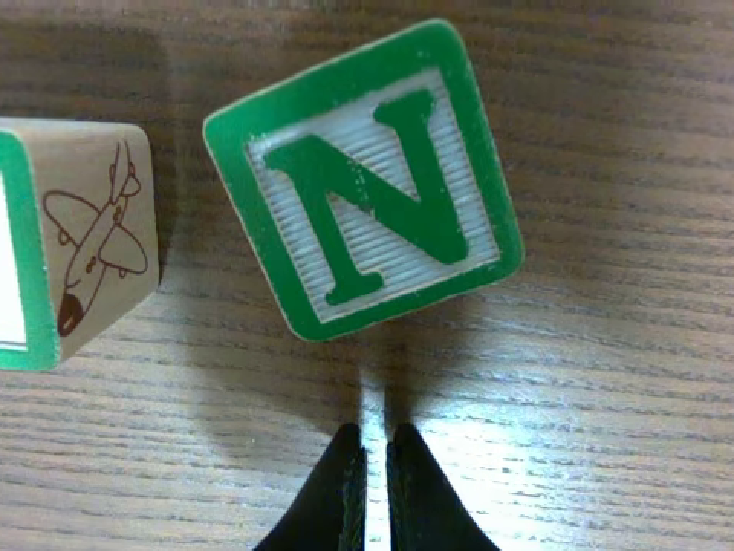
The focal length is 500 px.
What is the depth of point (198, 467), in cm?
10.5
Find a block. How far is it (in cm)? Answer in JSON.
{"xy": [354, 150], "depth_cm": 5.5}
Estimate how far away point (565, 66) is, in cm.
8.0
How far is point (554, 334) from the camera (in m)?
0.094
